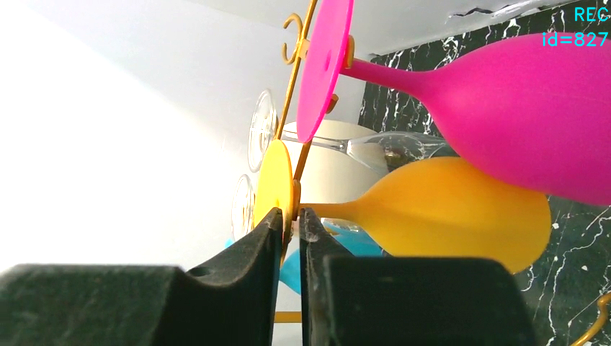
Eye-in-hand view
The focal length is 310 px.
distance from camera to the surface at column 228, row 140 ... 736 mm.
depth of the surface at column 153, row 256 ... 736 mm.
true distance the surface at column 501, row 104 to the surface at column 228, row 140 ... 661 mm.
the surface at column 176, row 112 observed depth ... 690 mm.
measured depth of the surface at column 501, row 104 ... 132 mm.
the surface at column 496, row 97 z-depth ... 133 mm.
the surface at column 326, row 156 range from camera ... 319 mm.
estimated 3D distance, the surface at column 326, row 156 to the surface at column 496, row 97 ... 196 mm.
